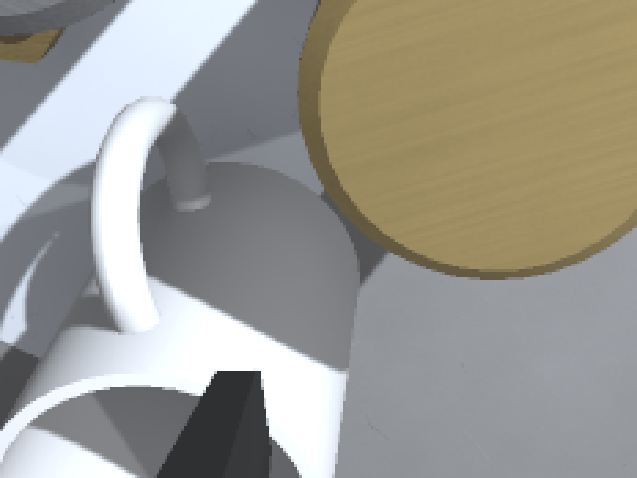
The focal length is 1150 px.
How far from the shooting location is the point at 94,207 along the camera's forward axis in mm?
239

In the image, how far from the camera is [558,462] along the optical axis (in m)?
0.362

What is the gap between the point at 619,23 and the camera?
0.174 m

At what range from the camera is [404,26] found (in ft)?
0.582
